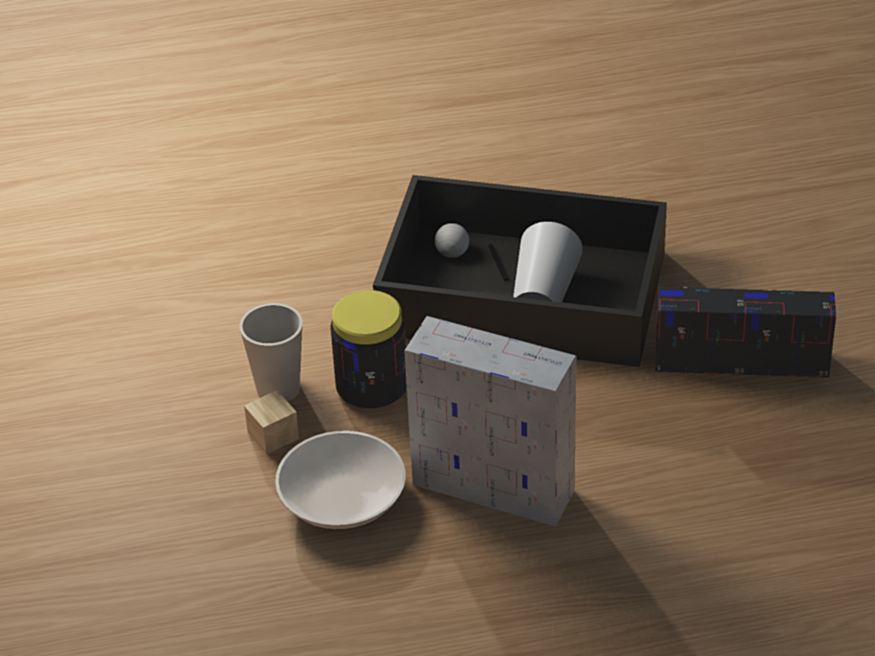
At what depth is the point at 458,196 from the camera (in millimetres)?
2573

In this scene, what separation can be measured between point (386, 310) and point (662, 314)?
0.975ft

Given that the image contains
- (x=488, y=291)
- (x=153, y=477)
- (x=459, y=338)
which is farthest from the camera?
(x=488, y=291)

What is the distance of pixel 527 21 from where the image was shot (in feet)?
9.622

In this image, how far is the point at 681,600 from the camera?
7.142ft

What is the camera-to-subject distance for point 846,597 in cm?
217.2

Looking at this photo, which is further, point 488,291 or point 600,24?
point 600,24

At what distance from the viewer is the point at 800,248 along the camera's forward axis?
256.9 cm

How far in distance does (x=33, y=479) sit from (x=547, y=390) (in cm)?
58.0

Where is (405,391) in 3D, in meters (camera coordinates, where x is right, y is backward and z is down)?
(-0.035, -2.403, 0.070)

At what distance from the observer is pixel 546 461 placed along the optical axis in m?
2.196

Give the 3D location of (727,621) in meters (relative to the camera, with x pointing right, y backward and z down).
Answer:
(0.285, -2.155, 0.288)

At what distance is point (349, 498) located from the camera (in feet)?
7.511

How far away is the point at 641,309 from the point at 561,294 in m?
0.109

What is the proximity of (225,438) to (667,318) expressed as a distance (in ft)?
1.622

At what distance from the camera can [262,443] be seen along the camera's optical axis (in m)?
2.342
